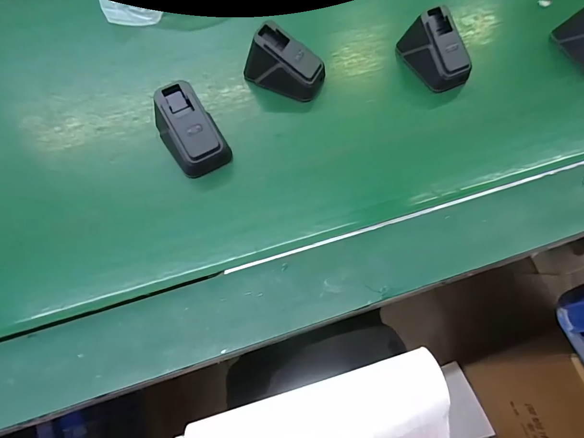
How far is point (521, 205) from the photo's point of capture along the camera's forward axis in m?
0.287

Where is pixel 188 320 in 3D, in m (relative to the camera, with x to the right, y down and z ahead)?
(-0.071, 0.069, 0.242)

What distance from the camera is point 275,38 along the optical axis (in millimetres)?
306

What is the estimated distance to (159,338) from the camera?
0.236m

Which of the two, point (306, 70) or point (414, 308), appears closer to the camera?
point (306, 70)

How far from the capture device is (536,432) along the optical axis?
680mm

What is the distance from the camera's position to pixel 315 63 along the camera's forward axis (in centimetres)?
31.4

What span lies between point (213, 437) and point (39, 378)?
0.377ft

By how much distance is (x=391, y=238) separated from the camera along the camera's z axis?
0.276m

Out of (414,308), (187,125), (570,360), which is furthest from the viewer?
(414,308)

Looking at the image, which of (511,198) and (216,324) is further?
(511,198)

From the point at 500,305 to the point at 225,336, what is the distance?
0.942 metres

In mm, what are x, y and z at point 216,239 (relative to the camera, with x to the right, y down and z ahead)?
(-60, 17, 284)

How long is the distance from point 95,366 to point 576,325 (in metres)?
0.648

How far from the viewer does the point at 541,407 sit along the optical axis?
65.4cm

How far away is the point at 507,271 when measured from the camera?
100.7 centimetres

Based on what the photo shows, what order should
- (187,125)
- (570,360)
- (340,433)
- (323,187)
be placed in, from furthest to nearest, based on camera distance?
(570,360), (323,187), (187,125), (340,433)

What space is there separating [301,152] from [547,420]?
2.305ft

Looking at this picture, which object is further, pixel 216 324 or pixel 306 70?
pixel 306 70

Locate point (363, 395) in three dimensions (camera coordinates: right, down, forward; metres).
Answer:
(0.046, 0.114, 0.231)

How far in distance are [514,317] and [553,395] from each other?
361 millimetres

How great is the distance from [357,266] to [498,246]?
111mm

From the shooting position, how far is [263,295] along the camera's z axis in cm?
24.4
